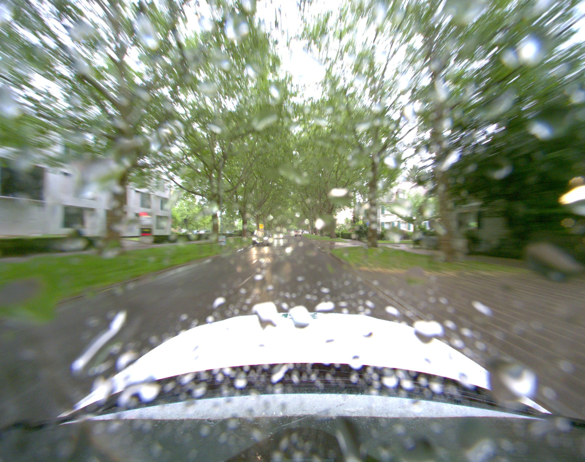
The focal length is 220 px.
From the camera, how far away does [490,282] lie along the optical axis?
5.96 m

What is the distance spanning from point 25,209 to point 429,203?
42784 mm

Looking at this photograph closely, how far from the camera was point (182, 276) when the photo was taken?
7479mm

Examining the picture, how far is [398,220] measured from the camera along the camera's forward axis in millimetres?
34630

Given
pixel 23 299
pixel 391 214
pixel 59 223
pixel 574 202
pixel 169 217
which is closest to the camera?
pixel 23 299

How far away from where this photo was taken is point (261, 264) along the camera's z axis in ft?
32.3

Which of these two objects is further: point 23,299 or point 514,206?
point 514,206

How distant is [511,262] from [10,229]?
35399 mm

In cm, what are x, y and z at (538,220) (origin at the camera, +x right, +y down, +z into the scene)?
(1176, -43, 1064)

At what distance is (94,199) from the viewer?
26518 millimetres

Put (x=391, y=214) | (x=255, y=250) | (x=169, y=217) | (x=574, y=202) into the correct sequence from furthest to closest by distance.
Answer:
1. (x=169, y=217)
2. (x=391, y=214)
3. (x=255, y=250)
4. (x=574, y=202)

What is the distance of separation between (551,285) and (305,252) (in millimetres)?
11219

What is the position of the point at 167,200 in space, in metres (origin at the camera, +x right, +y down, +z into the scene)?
(-24.56, -5.47, 41.49)

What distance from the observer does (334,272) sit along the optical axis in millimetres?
7851

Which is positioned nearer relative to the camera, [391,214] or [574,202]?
[574,202]

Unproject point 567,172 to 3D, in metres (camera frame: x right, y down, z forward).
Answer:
(13.32, -2.80, 10.77)

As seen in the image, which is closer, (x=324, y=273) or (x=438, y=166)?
(x=324, y=273)

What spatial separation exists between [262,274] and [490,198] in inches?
546

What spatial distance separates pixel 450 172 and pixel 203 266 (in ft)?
43.9

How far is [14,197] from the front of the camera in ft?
62.2

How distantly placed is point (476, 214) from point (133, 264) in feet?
75.2

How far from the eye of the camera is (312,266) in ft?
29.9

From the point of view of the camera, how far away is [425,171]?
446 inches
